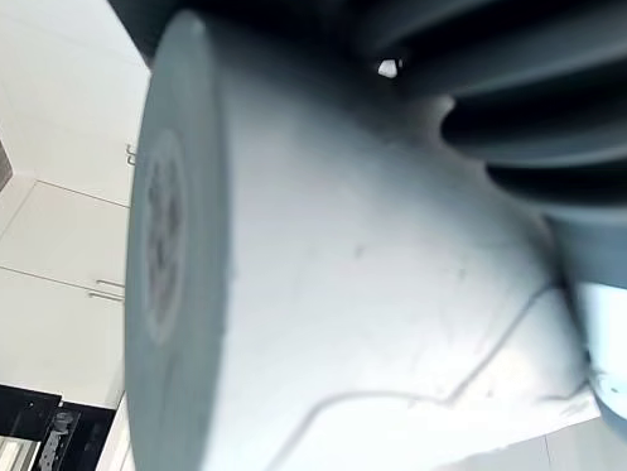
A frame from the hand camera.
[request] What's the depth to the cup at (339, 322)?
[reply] 2.2 inches.
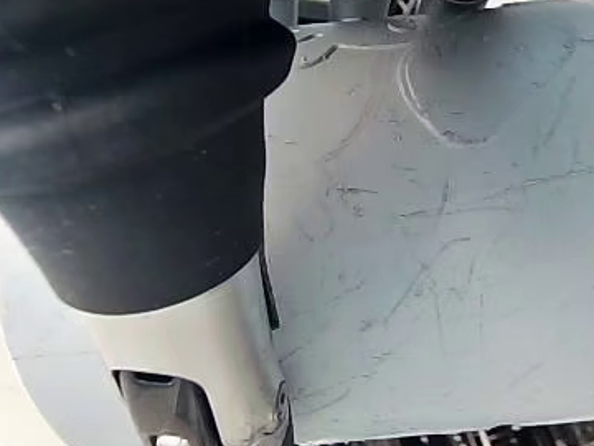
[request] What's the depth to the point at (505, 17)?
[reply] 3.7 inches.
